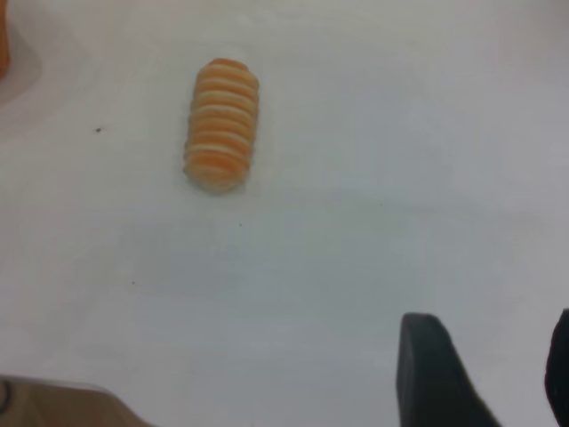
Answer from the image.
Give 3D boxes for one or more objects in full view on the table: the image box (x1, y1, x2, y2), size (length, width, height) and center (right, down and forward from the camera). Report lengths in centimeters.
1. orange striped bread roll: [184, 59, 259, 192]; [13.6, 6.0, 4.1]; [-5.7, -8.4, 51.8] cm

